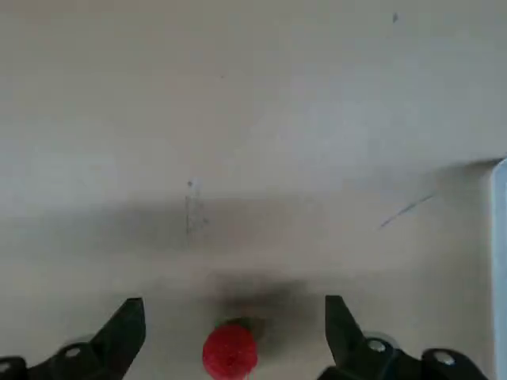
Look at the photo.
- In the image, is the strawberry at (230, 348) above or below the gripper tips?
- Below.
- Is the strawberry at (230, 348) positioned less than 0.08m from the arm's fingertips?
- Yep.
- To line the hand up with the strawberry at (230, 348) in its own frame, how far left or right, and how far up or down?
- Left 0.005m and down 0.032m.
